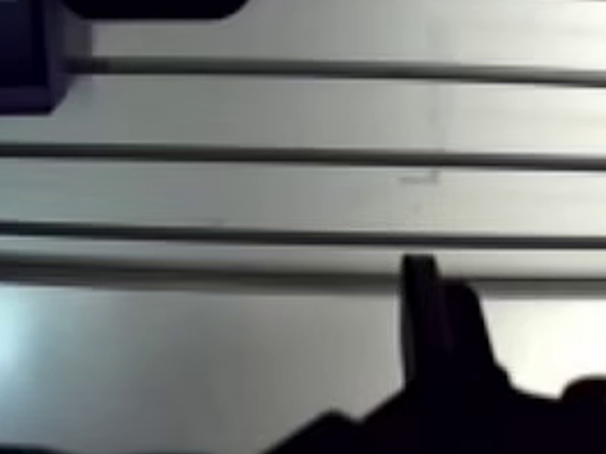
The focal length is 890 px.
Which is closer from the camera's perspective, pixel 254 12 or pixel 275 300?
pixel 254 12

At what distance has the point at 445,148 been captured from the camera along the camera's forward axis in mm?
482

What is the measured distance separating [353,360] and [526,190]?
0.479 feet

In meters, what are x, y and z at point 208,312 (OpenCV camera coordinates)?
(-0.056, 0.051, 0.522)

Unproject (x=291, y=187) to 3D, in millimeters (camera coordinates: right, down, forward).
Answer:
(-6, -22, 495)

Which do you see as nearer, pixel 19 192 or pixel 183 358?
pixel 19 192

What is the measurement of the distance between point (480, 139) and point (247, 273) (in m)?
0.16

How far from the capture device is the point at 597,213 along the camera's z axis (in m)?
0.50

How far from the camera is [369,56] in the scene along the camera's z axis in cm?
46.0

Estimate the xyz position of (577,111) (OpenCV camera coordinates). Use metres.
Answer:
(0.152, -0.063, 0.470)

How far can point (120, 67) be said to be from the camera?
0.47m

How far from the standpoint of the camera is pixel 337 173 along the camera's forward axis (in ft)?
1.61

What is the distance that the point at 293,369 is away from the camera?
0.54m

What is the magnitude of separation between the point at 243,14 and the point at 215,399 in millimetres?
242

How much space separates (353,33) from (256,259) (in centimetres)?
14.5

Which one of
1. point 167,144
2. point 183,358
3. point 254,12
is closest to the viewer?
point 254,12

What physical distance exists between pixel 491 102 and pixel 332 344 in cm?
17.3

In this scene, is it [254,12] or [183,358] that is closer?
[254,12]

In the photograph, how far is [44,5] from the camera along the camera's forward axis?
424mm

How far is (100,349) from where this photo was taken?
0.54 m

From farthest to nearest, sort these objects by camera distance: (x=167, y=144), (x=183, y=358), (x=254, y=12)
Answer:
(x=183, y=358), (x=167, y=144), (x=254, y=12)

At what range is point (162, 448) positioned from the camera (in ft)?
1.87

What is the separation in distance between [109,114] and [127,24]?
52mm
